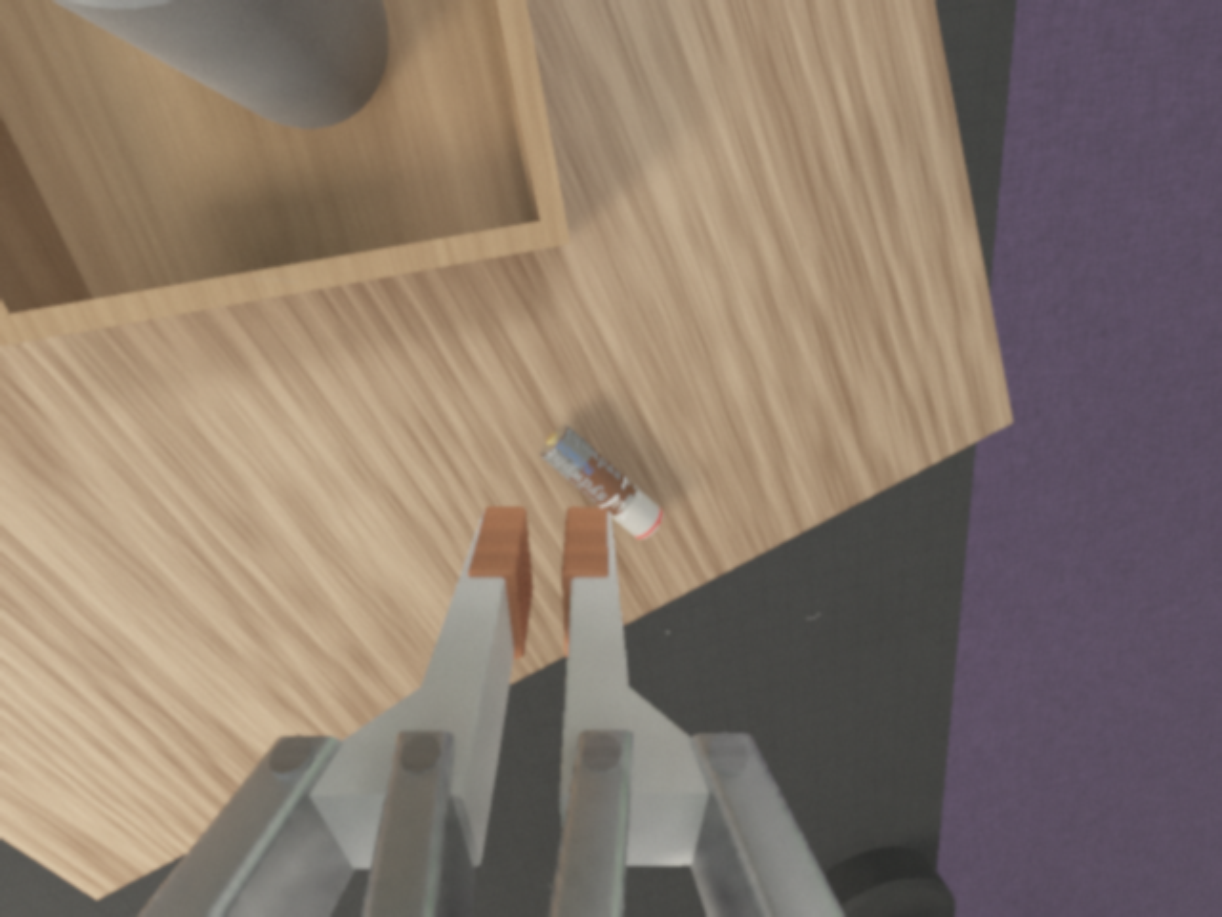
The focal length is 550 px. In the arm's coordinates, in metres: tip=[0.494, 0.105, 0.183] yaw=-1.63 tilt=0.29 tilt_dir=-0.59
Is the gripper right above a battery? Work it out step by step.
Battery: pixel (602, 482)
Going straight down, the gripper lands at: (533, 425)
Error right in the picture: about 0.022 m
Error up in the picture: about -0.018 m
Picture right, in the arm's axes = (cos(yaw), sin(yaw)) = (cos(-1.63), sin(-1.63)) = (-0.059, -0.998)
Picture up, in the arm's axes = (-sin(yaw), cos(yaw)) = (0.998, -0.059)
Move = error right * picture right + error up * picture up = 0.022 * (-0.059, -0.998) + (-0.018) * (0.998, -0.059) = (-0.019, -0.021) m
Target = tip + move = (0.494, 0.105) + (-0.019, -0.021) = (0.475, 0.084) m
Length of the move = sqrt((-0.019)^2 + (-0.021)^2) = 0.028 m
Lined up (within 0.02 m)? 0.028 >= 0.02, so no
